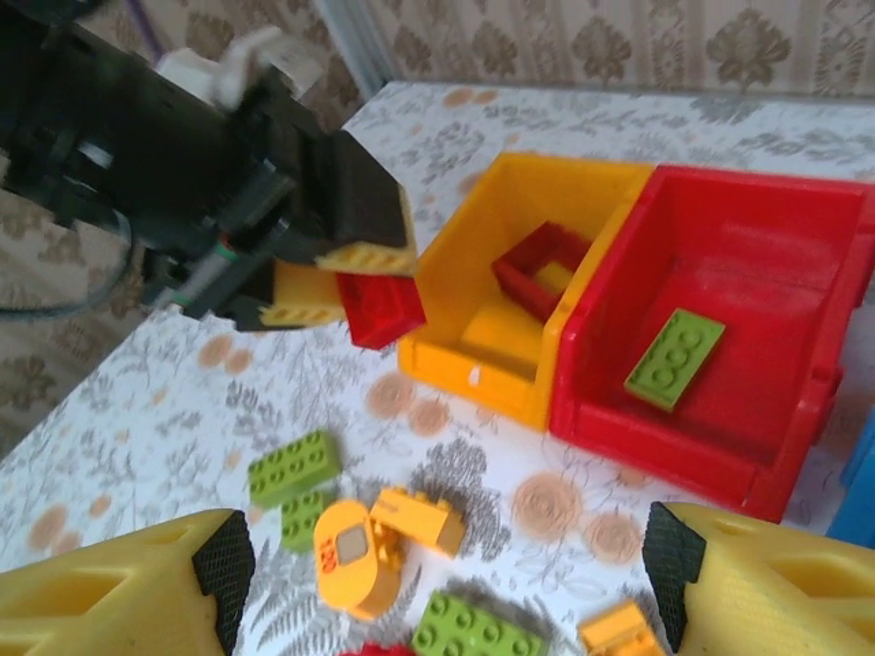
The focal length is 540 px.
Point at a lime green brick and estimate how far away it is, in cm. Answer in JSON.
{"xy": [295, 468], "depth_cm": 37.2}
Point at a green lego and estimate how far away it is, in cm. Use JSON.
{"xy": [661, 376], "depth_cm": 32.2}
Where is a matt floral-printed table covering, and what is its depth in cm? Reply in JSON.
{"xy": [153, 443], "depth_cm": 47.2}
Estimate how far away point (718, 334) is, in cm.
32.0
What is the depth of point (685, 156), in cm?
44.6
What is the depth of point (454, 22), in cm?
64.3
